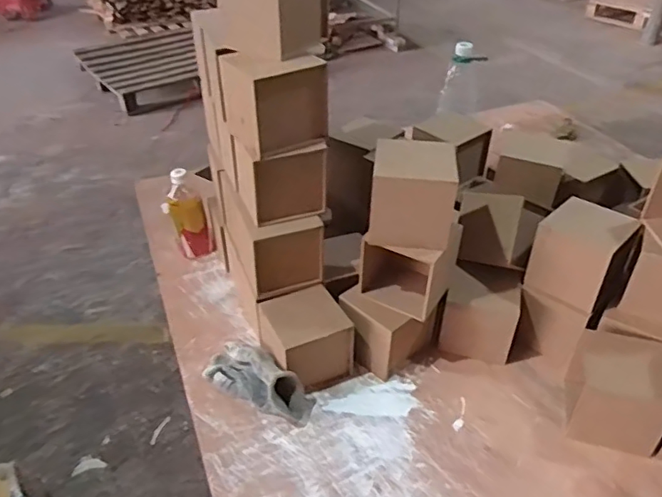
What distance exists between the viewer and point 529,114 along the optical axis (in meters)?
1.58

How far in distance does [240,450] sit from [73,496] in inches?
38.09

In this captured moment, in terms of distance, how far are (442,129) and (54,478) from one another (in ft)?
4.49

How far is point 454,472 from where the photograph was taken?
0.74 m

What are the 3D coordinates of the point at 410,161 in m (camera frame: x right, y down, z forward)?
(0.104, -0.114, 0.743)

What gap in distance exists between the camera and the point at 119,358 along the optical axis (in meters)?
1.82

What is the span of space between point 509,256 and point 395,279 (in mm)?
176

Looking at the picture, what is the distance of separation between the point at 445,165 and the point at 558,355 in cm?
36.6

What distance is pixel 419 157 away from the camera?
751 mm

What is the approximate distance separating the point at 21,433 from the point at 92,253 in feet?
2.69

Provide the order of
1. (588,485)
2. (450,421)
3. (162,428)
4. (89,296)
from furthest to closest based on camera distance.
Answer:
(89,296), (162,428), (450,421), (588,485)

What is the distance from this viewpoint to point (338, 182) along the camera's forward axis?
1.20 meters

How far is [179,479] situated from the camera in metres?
1.48

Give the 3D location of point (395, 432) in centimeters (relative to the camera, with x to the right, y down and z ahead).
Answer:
(9.0, 26.0, 78.9)

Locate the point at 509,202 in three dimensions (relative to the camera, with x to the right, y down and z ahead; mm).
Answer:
(276, -71, 881)

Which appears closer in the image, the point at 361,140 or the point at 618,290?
the point at 618,290

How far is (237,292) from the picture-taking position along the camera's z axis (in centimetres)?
105.3

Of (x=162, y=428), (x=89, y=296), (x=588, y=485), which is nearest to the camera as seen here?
(x=588, y=485)

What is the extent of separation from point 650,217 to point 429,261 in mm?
324

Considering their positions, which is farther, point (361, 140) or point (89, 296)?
point (89, 296)

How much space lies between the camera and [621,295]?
83.5cm

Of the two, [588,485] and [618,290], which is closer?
[588,485]

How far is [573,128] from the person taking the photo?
1483 millimetres
